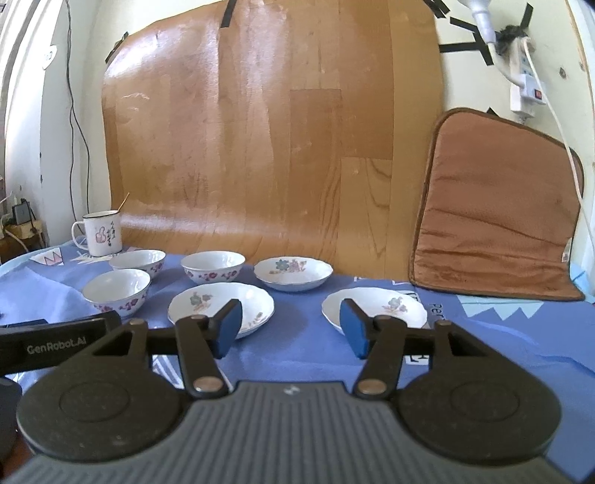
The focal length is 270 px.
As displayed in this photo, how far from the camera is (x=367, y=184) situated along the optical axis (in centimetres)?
45.7

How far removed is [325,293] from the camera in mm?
369

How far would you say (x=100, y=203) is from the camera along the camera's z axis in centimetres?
64.3

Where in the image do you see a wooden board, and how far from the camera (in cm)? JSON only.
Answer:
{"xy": [268, 141], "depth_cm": 48.2}

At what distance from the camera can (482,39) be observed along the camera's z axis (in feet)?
1.03

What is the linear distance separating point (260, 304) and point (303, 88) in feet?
1.20

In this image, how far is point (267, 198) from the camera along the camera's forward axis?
20.12 inches

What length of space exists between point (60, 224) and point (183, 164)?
443 mm

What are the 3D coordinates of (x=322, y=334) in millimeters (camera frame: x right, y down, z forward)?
(35, 100, 274)

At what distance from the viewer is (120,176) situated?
60.0 centimetres

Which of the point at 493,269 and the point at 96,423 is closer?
the point at 96,423

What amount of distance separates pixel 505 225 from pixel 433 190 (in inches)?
6.16

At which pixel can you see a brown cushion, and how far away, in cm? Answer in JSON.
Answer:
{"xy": [494, 208], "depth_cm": 38.1}

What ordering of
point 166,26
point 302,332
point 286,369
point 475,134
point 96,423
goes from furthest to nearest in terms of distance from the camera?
point 166,26 → point 475,134 → point 302,332 → point 286,369 → point 96,423

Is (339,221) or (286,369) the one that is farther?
(339,221)

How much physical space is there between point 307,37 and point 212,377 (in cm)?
52.3

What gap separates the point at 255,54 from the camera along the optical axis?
43.6 cm

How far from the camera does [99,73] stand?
1.734ft

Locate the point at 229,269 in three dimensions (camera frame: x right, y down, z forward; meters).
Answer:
(-0.078, 0.041, 0.358)
